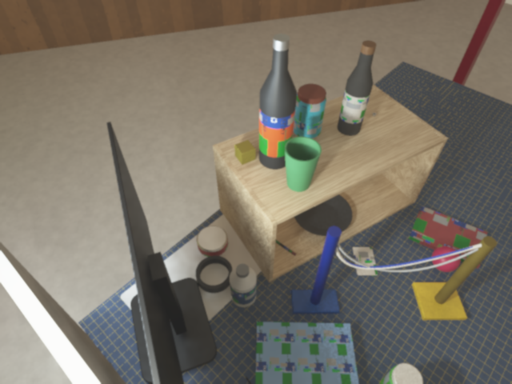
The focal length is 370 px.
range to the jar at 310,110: 873 millimeters
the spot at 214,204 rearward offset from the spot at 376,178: 1044 millimeters
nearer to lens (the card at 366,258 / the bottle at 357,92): the bottle
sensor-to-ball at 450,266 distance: 949 millimeters
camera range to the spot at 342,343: 829 millimeters
